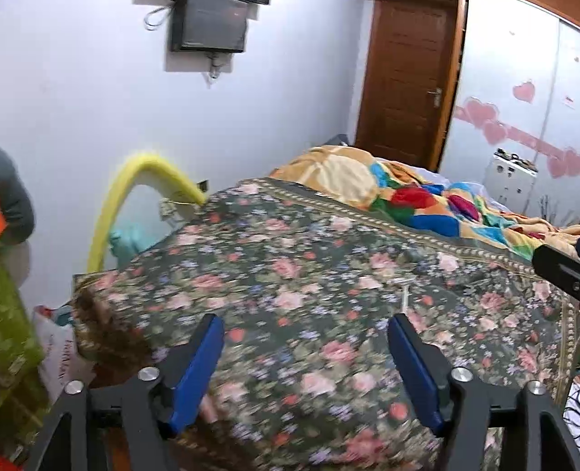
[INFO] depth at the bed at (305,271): 55.3 cm
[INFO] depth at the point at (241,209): 67.9 cm
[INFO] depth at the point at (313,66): 181.4 cm
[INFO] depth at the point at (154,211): 114.5 cm
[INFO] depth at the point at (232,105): 133.3 cm
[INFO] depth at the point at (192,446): 33.4 cm
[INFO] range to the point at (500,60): 129.2 cm
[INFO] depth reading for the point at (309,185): 78.3 cm
